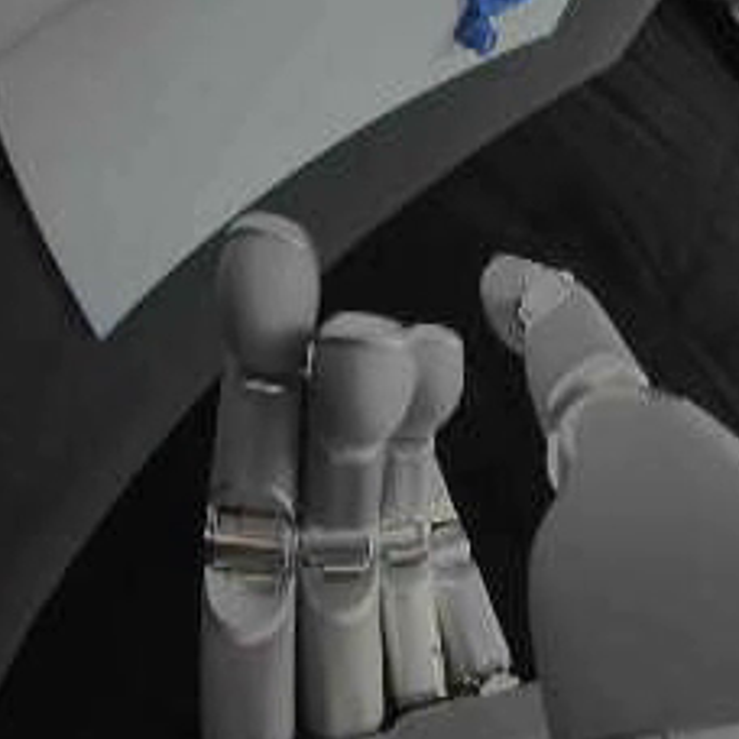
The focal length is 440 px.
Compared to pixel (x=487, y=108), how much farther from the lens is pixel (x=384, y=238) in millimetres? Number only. 391
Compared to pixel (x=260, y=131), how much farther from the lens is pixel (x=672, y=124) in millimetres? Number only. 954
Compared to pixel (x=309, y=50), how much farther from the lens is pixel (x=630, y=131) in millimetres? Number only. 872
